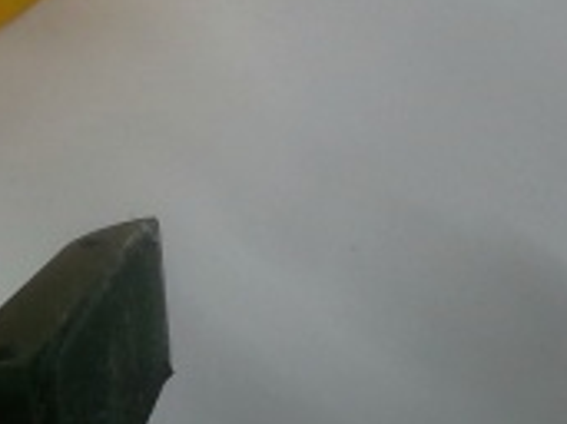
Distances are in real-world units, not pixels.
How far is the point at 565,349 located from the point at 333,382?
42mm

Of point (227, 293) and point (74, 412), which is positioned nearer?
point (74, 412)

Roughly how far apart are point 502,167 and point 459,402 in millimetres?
44

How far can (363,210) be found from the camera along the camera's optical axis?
0.134 m

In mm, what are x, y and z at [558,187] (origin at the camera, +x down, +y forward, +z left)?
(-5, 127, -50)

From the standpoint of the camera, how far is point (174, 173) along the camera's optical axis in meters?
0.144

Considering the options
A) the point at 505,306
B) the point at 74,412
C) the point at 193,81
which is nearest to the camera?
the point at 74,412

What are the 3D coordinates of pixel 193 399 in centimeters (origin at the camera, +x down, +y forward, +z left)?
(3.5, 13.5, 1.6)

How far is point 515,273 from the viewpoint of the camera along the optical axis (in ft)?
0.415

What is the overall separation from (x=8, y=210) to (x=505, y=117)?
0.099 metres

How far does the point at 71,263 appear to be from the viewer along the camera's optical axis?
8.6 cm

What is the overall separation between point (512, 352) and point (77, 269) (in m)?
0.077

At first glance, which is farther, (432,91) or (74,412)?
(432,91)

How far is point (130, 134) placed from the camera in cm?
14.7

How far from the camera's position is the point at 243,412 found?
0.133m

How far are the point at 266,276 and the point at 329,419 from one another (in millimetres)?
29

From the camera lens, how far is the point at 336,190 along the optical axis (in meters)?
0.136

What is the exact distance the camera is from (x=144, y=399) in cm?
9.0

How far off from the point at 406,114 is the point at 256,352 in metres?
0.053

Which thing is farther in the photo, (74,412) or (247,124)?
(247,124)

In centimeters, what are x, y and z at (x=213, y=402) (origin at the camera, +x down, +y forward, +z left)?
(3.5, 13.5, 1.2)

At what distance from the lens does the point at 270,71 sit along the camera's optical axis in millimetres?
143

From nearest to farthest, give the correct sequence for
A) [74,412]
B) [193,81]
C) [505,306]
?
1. [74,412]
2. [505,306]
3. [193,81]
